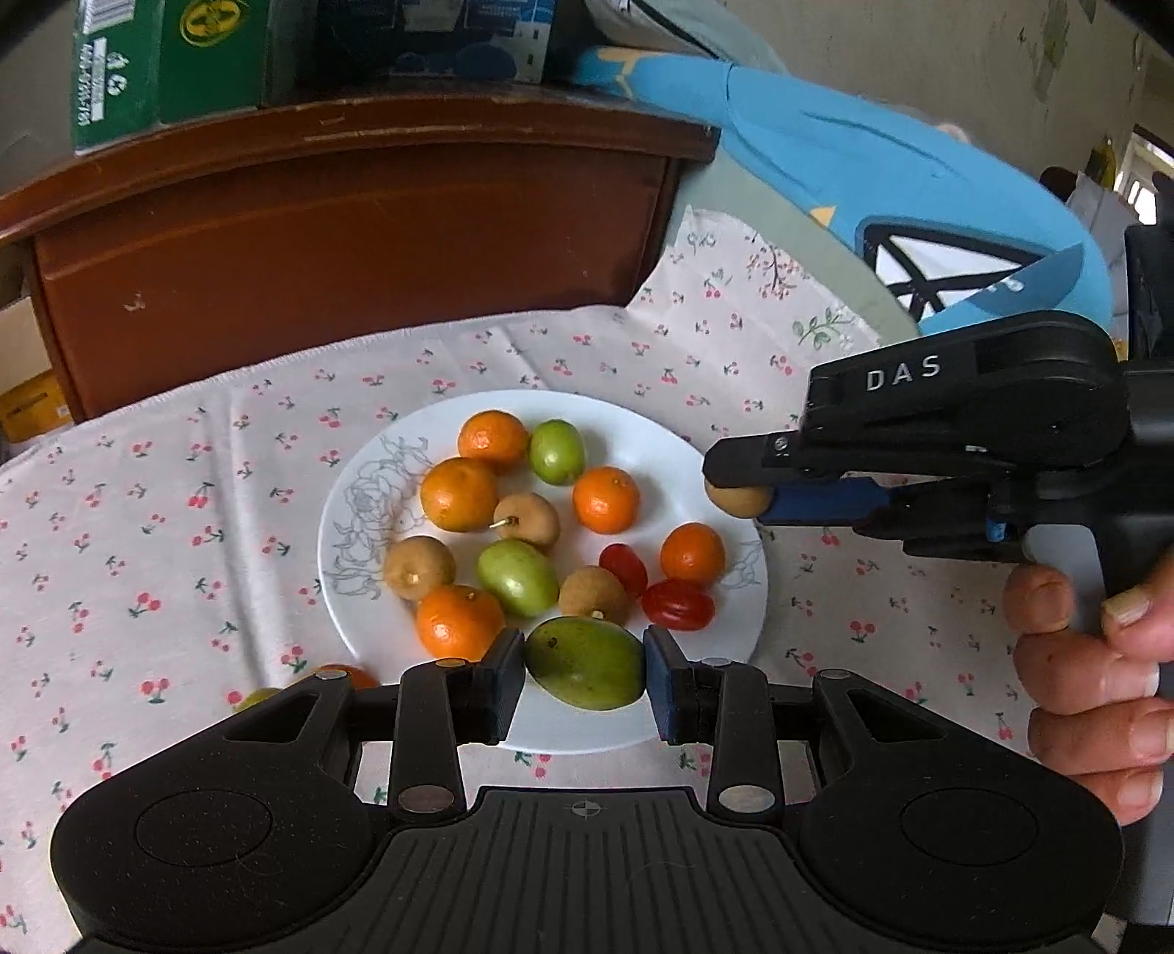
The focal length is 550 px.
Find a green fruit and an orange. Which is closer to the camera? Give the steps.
Green fruit: at (588, 664), depth ≈ 13.6 cm
Orange: at (605, 498), depth ≈ 24.7 cm
Compare the depths: 13.6 < 24.7
Closer: green fruit
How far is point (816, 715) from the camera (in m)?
0.089
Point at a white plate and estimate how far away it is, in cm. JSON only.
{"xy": [373, 505], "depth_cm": 23.9}
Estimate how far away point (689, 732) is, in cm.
10.2
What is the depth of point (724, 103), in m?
0.317
